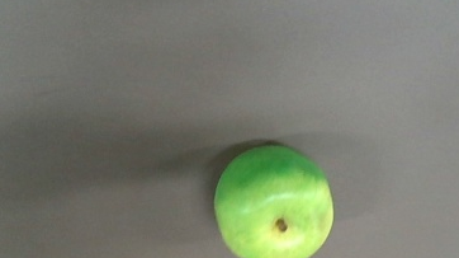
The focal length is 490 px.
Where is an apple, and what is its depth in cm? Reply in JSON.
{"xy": [275, 205], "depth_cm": 31.4}
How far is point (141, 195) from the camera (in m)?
0.37
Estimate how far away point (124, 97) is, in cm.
33.8
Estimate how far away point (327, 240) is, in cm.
40.5
